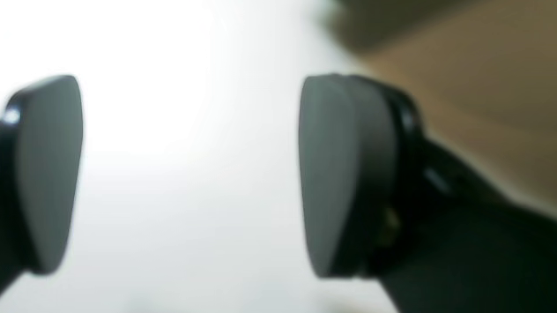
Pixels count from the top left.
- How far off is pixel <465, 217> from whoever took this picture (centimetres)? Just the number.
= 7.6
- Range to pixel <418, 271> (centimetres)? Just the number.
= 8.7
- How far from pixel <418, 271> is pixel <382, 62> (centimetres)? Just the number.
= 12.7
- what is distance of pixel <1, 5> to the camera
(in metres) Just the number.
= 0.186
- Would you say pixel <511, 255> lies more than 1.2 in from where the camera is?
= Yes
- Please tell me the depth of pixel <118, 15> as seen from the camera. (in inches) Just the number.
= 7.5
